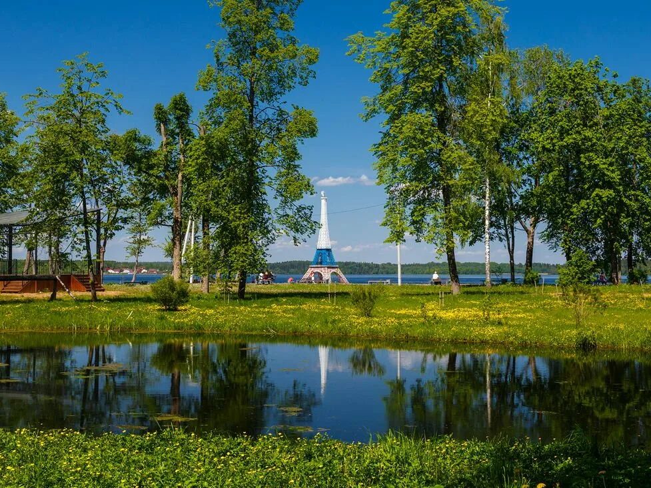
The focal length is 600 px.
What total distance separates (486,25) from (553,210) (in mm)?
15909

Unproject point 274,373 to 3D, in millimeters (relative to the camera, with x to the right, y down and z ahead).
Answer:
(-1589, 4002, 18574)

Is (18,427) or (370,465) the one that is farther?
(18,427)

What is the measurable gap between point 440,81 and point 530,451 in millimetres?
33936

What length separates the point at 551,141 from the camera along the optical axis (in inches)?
1776

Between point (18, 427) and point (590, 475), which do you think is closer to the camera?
point (590, 475)

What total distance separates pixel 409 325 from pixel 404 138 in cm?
1615

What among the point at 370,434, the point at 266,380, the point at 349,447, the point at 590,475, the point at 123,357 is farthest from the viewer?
the point at 123,357

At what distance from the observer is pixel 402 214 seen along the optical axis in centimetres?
3898

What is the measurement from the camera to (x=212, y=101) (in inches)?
1536

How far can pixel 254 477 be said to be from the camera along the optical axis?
8028 millimetres

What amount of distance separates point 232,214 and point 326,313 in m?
11.1

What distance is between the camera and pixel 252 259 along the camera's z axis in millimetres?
36831

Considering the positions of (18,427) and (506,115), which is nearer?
(18,427)

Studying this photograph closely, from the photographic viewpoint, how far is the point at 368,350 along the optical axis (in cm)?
2293

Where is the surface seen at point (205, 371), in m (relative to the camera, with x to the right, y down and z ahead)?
(-3.68, 3.92, 18.40)

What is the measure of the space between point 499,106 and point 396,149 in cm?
886

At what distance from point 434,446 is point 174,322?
20.0 m

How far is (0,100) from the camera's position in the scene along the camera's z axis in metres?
51.3

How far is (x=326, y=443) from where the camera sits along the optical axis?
33.2 feet

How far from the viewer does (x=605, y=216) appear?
42.5 m

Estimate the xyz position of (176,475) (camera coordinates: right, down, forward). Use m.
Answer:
(-2.02, 3.14, 8.13)

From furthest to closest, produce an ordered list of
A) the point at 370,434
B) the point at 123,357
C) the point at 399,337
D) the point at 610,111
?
the point at 610,111
the point at 399,337
the point at 123,357
the point at 370,434
